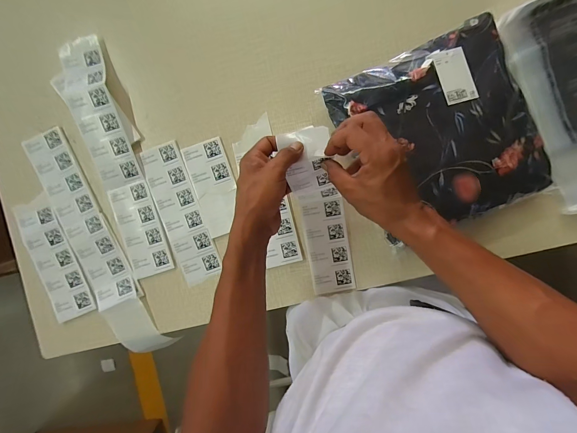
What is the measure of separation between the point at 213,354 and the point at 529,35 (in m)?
0.626

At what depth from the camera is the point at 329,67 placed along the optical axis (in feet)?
1.494

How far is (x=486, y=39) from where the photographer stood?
403 mm

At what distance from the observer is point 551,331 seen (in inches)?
9.41

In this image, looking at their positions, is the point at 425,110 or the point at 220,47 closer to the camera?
the point at 425,110

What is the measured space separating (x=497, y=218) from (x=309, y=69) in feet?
1.298

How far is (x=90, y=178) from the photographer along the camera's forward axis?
467 mm

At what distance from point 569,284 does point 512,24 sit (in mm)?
1198

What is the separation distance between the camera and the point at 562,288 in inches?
45.46

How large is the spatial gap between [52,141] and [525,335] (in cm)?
65.8

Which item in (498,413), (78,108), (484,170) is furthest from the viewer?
(78,108)

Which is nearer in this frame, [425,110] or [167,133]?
[425,110]

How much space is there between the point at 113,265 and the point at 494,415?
0.505m

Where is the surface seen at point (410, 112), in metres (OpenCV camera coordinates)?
(0.169, -0.144, 0.398)

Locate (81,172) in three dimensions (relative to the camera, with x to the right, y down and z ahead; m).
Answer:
(-0.336, -0.071, 0.465)

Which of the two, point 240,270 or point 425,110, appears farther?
point 425,110

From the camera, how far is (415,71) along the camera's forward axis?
0.403m

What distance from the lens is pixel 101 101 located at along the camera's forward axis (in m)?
0.436

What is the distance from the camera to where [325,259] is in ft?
1.523

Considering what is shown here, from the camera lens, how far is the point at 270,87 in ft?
1.505

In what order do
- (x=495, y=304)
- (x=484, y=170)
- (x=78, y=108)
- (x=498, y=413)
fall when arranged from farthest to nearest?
(x=78, y=108) > (x=484, y=170) > (x=495, y=304) > (x=498, y=413)

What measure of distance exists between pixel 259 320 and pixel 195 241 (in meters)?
0.208

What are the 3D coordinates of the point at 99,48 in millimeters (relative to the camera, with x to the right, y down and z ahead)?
(-298, -265, 454)
